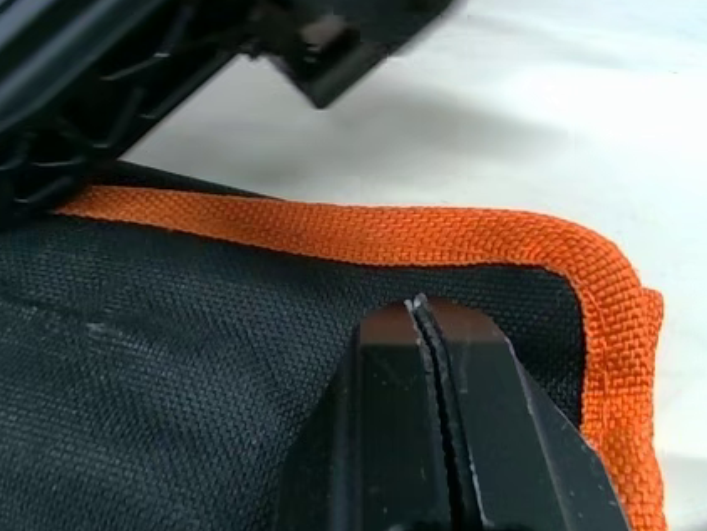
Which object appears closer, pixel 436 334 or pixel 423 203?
pixel 436 334

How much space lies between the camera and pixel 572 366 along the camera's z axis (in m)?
0.094

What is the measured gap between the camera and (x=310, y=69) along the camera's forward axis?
120 millimetres

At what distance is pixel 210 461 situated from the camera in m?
0.090

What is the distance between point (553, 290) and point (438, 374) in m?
0.034

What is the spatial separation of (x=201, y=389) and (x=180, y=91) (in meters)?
0.056

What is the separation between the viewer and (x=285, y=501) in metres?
0.063

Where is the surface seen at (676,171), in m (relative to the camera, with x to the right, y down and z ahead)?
(0.066, -0.019, 0.133)

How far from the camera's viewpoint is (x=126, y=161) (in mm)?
129

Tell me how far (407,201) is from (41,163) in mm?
69

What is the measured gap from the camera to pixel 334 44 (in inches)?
4.67

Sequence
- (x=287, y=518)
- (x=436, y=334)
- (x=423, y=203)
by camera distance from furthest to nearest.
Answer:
(x=423, y=203) → (x=436, y=334) → (x=287, y=518)

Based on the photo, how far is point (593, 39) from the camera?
15.9cm

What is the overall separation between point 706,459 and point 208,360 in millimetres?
76

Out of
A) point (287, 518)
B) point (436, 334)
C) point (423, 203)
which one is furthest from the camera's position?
point (423, 203)

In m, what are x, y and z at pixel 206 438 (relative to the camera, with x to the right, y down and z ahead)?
(-0.020, 0.024, 0.092)

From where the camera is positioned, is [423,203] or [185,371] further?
[423,203]

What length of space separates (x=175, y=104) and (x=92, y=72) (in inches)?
0.70

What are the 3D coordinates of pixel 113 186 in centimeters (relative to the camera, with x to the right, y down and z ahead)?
(-4.5, -1.5, 12.2)

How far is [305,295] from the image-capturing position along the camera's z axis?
4.18 inches

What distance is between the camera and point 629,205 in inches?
5.08

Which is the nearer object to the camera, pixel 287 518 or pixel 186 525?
pixel 287 518

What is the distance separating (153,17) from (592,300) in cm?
8.2
